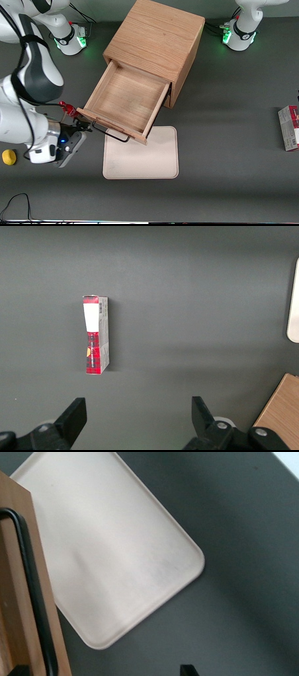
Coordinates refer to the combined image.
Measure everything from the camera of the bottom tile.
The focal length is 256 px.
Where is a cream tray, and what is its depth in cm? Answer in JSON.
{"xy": [116, 536], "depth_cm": 47.3}
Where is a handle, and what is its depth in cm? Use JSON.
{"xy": [33, 595], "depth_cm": 18.7}
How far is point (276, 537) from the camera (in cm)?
41.7
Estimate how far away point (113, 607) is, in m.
0.476
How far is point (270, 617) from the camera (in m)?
0.421
